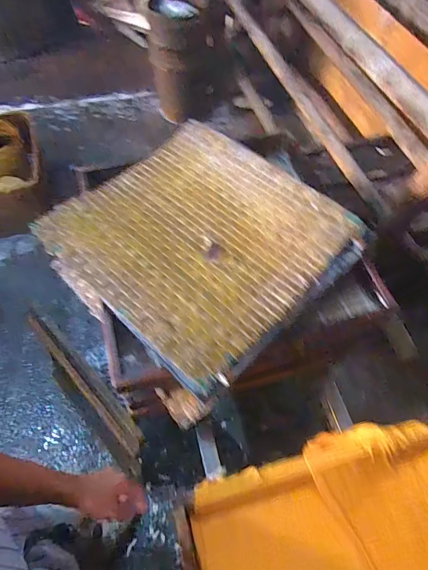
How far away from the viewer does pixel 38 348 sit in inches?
57.53

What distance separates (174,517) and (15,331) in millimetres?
920

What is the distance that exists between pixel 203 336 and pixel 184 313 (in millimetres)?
56

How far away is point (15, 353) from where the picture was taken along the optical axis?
4.826 ft

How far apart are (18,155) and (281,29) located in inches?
66.93

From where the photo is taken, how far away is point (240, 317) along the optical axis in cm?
67.1

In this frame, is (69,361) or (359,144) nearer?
(69,361)

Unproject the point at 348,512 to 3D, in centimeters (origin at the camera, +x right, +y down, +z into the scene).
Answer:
(26.7, 45.3, 73.9)

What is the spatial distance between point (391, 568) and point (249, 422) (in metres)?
0.672

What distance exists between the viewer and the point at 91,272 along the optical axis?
67.5cm

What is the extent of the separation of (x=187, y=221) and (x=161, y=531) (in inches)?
39.55

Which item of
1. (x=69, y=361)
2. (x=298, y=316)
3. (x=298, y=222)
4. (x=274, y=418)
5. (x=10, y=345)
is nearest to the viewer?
(x=298, y=316)

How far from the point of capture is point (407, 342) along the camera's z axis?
1479mm

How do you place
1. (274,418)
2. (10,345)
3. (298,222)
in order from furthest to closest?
1. (10,345)
2. (274,418)
3. (298,222)

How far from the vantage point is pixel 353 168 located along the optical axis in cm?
167.3

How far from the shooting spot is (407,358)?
4.912 feet

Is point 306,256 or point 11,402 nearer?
point 306,256

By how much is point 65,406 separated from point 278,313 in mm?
1055

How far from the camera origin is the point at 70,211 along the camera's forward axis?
75.0 cm

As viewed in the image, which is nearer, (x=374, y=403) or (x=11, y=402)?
(x=11, y=402)

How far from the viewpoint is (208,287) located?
0.698m

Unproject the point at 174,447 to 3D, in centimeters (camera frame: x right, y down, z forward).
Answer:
(-14.2, 57.9, 132.5)

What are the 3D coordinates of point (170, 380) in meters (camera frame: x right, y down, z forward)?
(-0.084, 0.186, 0.721)
